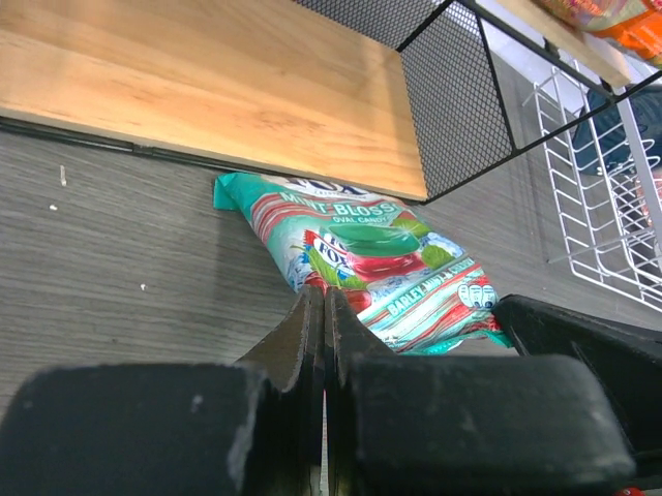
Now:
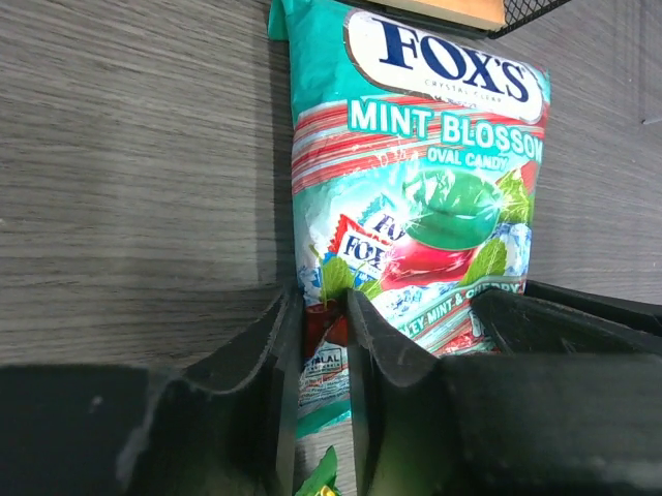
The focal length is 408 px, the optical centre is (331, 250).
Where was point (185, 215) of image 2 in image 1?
[234, 294]
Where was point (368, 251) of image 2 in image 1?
moved
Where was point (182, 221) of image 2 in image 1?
[232, 297]
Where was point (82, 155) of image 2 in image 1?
[186, 257]
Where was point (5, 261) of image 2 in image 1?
[143, 308]
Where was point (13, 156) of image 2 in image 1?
[155, 255]
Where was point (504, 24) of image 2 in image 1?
[427, 197]
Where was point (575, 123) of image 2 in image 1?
[491, 259]
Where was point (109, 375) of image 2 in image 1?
on the gripper
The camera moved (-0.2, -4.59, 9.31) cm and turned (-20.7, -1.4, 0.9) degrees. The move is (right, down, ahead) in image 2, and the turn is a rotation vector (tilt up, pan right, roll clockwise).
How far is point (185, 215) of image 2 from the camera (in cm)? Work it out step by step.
In image 1: (234, 294)
Lens distortion: small
With the camera's turn undone = (234, 294) rotated by (20.7, 1.4, -0.9) degrees = (242, 146)
Shift in y = 146 − 215 = -69 px
Pixels from centre = 146 − 250 = -104 px
Depth = (focal length × move down − pixels from centre × move ahead) ÷ shift = (408 × (-4.59) − (-104) × 9.31) ÷ (-69) = (-1872.72 − (-968.24)) ÷ (-69) = -904.48 ÷ (-69) = 13.1 cm
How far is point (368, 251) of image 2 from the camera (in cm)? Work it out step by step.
In image 1: it moved, so can't triangulate
Depth ≈ 14.1 cm
